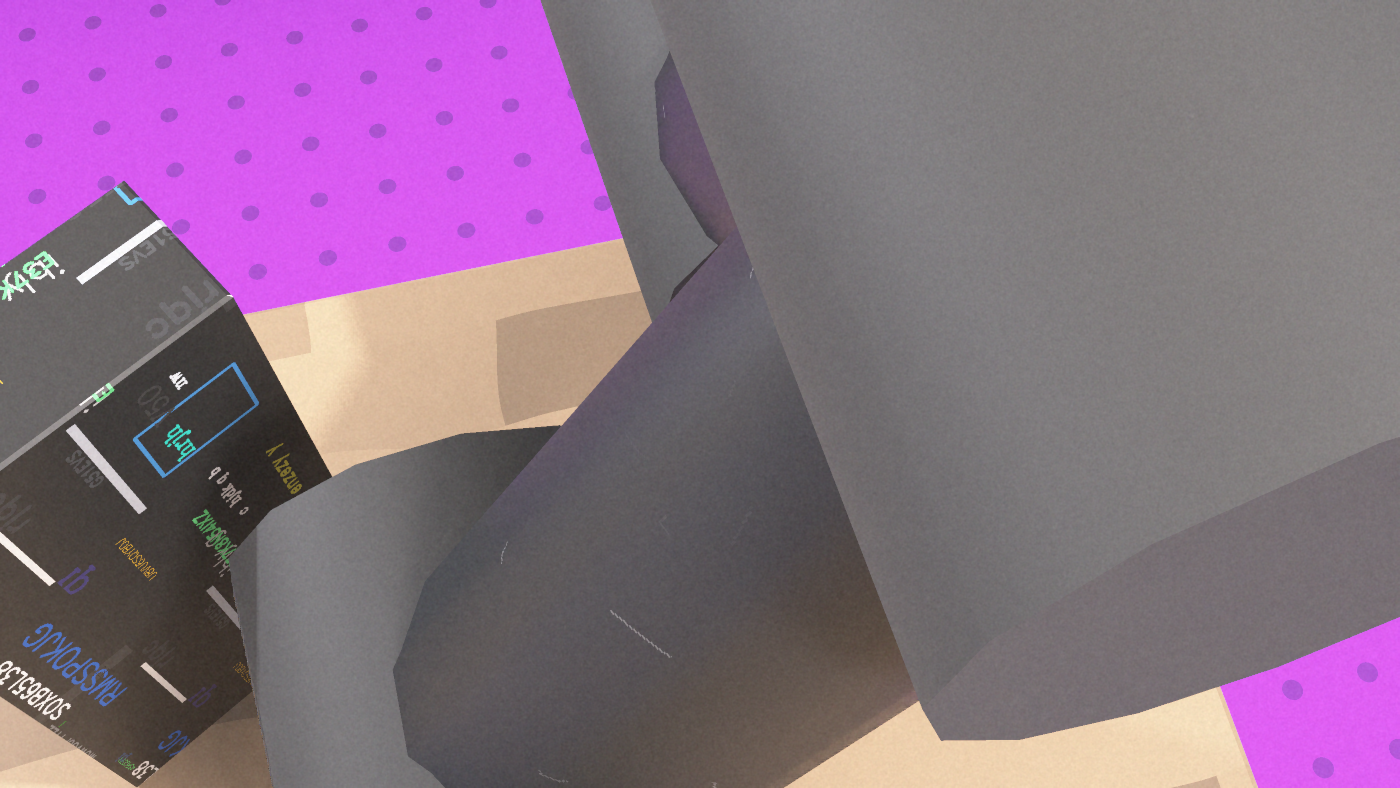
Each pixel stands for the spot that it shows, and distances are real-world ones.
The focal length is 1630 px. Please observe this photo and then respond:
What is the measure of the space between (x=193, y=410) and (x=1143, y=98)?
0.779 ft

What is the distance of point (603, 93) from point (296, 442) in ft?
0.353

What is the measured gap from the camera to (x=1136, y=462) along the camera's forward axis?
0.475ft

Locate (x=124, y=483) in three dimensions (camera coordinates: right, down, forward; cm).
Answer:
(-11.9, 1.9, 33.8)

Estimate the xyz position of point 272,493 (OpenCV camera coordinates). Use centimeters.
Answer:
(-10.2, 2.4, 38.7)

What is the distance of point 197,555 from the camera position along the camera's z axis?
38.1cm

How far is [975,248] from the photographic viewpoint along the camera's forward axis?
0.159m

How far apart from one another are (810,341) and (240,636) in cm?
28.6

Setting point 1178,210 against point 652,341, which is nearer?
point 1178,210

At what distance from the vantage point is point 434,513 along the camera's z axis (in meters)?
0.302

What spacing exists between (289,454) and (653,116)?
0.383ft

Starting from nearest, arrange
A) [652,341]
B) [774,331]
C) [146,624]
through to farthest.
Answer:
[774,331] < [652,341] < [146,624]

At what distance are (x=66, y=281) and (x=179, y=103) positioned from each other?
112.2cm

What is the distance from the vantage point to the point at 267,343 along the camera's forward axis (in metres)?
0.506

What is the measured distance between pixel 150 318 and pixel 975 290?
0.208m

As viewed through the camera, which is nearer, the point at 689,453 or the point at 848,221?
the point at 848,221

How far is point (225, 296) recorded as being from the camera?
31.9 cm

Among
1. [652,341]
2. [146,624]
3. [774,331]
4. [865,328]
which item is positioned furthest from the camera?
[146,624]

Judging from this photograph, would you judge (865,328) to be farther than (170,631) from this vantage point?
No

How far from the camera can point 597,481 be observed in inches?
9.20

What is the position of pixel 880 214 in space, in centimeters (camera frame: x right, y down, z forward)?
(1.9, -1.9, 16.9)

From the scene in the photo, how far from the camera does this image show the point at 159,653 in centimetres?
40.1

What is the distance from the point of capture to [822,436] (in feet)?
0.608
